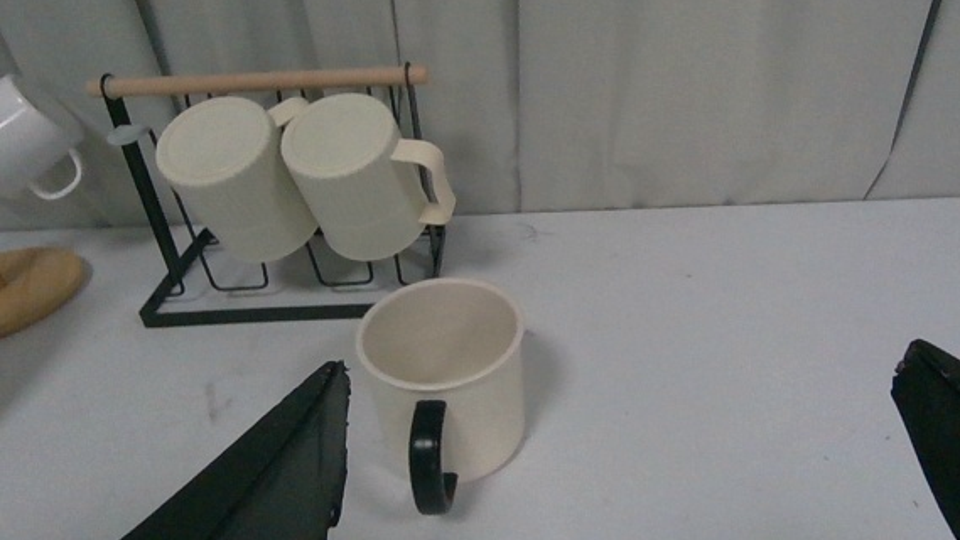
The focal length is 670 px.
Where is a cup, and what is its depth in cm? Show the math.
Location: (441, 341)
Opposite edges: (420, 282), (485, 475)
Size in pixels = sqrt((485 - 420)**2 + (475 - 282)**2) = 204 px
Real size ~ 12.0 cm
Distance = focal length * real size / size in pixels = 670 * 12.0 / 204 = 39.4 cm
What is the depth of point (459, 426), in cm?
35.6
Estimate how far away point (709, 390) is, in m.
0.44
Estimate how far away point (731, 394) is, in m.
0.44
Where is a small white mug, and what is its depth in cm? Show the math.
Location: (39, 130)
Opposite edges: (41, 90), (41, 198)
Size in pixels = 198 - 90 = 108 px
Real size ~ 8.5 cm
Distance = focal length * real size / size in pixels = 670 * 8.5 / 108 = 52.7 cm
